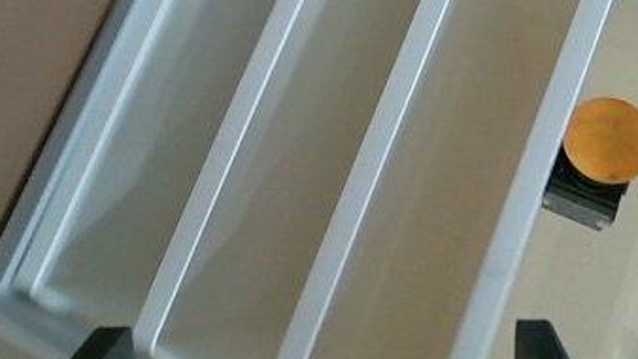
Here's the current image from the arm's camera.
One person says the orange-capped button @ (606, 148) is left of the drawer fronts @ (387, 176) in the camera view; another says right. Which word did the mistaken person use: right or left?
left
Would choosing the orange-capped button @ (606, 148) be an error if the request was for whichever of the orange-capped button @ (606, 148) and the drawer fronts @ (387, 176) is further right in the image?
no
